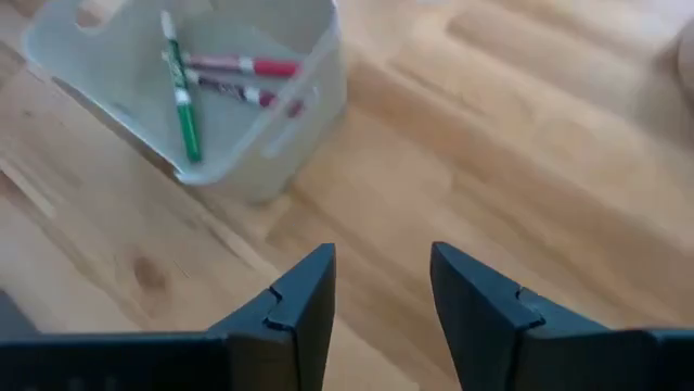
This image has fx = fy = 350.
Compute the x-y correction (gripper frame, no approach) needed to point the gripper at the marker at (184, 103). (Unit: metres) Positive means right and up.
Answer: (-0.146, 0.027)
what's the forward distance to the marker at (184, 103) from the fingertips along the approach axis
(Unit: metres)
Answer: 0.193
